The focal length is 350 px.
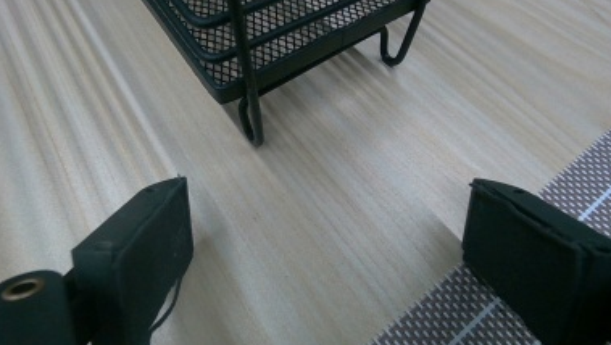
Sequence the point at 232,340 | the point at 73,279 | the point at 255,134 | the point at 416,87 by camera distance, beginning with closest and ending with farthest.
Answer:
the point at 73,279
the point at 232,340
the point at 255,134
the point at 416,87

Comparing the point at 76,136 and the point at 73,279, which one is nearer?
the point at 73,279

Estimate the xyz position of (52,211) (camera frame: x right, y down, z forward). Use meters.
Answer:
(-0.079, 0.012, 0.107)

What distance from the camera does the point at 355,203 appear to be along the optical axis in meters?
0.11

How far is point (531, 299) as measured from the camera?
69mm

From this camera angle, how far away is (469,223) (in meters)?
0.09

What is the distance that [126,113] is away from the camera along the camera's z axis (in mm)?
126

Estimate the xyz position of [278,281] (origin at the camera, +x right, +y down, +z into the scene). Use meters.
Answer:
(-0.008, 0.030, 0.098)

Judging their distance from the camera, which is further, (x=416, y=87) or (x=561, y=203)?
(x=416, y=87)

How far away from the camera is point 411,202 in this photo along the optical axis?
11.0cm

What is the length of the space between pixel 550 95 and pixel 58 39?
0.20 metres

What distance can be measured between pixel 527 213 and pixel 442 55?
0.296 feet

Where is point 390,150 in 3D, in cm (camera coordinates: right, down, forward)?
(2.9, -0.7, 11.9)

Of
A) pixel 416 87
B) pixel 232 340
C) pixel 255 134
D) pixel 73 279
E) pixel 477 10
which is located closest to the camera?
pixel 73 279

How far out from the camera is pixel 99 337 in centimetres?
6.0

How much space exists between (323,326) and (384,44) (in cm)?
10.3

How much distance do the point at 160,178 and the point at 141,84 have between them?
4.3cm

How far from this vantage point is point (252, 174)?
114 millimetres

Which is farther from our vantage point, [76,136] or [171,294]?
[76,136]

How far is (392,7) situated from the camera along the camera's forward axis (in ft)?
0.35

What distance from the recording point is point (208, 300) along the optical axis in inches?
3.73

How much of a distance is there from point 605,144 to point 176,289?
146mm

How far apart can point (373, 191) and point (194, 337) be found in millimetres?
66
